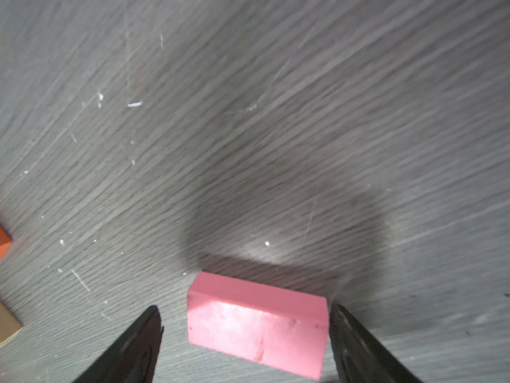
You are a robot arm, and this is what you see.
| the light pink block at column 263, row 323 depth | 9 cm. |
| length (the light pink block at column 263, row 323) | 6 cm. |
